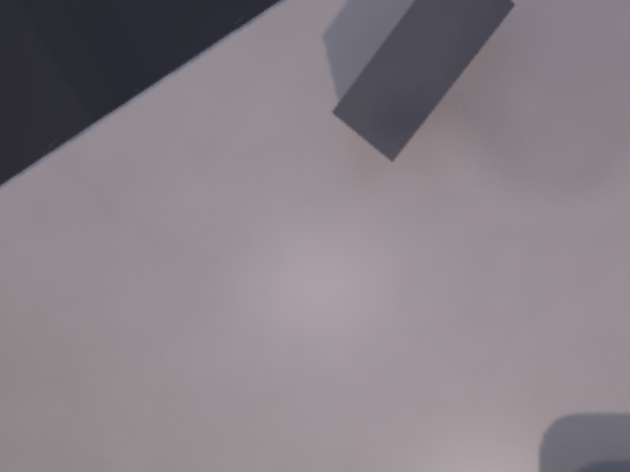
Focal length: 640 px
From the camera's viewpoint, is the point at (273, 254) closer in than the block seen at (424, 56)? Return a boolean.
false
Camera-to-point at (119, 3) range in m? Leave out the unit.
0.993
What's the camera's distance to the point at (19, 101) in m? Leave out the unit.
1.037
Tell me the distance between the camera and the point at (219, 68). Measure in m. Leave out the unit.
0.328
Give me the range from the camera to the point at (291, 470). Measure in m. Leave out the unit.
0.355
